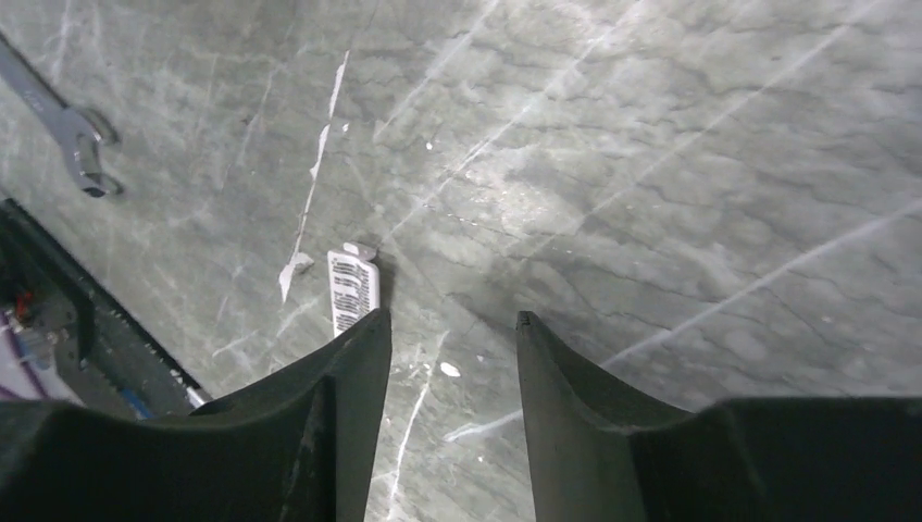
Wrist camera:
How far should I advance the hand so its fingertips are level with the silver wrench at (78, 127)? 13.3 centimeters
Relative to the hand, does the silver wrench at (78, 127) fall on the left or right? left
